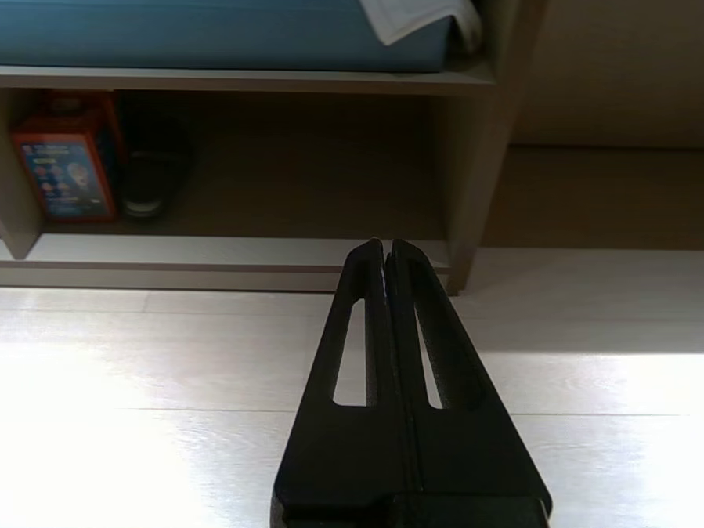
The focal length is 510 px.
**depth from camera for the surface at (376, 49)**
66.9 centimetres

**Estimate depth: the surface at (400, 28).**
63.9 centimetres

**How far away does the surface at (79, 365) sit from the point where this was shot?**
84.7 centimetres

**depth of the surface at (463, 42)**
71.3 centimetres

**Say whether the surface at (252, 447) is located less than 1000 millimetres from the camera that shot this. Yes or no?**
yes

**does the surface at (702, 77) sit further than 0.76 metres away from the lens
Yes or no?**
yes

